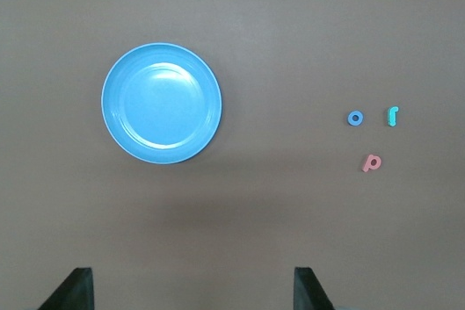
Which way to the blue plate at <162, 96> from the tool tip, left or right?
Should be left.
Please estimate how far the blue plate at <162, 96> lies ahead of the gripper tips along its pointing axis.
Around 420 millimeters to go.
